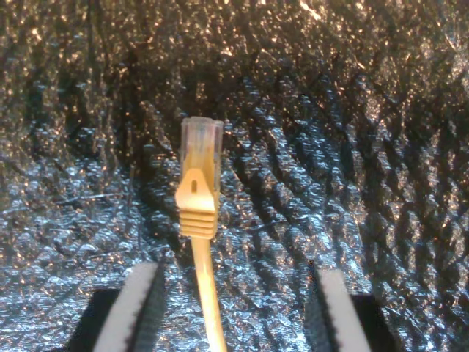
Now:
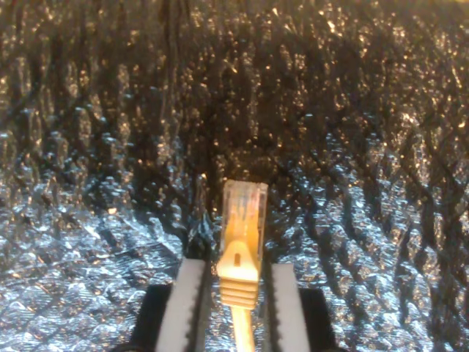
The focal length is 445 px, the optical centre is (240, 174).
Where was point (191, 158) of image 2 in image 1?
[118, 102]
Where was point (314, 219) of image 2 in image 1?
[244, 160]
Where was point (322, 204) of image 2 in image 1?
[249, 145]
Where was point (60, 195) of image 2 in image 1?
[0, 142]
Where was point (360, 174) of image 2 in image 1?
[281, 113]
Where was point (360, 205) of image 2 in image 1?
[286, 145]
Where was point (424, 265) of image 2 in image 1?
[354, 202]
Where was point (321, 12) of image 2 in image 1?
out of view
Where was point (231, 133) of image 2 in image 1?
[155, 77]
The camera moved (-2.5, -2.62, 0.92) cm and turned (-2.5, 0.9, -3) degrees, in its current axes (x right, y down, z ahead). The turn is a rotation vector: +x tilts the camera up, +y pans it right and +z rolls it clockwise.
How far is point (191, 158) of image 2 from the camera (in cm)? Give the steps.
Match in image 1: (118, 102)
Lens distortion: small
With the camera's turn undone = (118, 102) rotated by (2.5, -0.9, 3) degrees = (114, 75)
Shift in y = 75 - 158 = -83 px
Pixels from centre = 75 - 174 = -99 px
Depth = (focal length × move down - pixels from centre × move ahead) / shift = (445 × (-2.62) - (-99) × 0.92) / (-83) = (-1165.9 - (-91.08)) / (-83) = -1074.82 / (-83) = 12.9 cm
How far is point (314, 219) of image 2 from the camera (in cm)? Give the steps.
Match in image 1: (244, 160)
Lens distortion: small
With the camera's turn undone = (244, 160) rotated by (2.5, -0.9, 3) degrees = (238, 141)
Shift in y = 141 - 219 = -78 px
Pixels from centre = 141 - 174 = -33 px
Depth = (focal length × move down - pixels from centre × move ahead) / shift = (445 × (-2.62) - (-33) × 0.92) / (-78) = (-1165.9 - (-30.36)) / (-78) = -1135.54 / (-78) = 14.6 cm
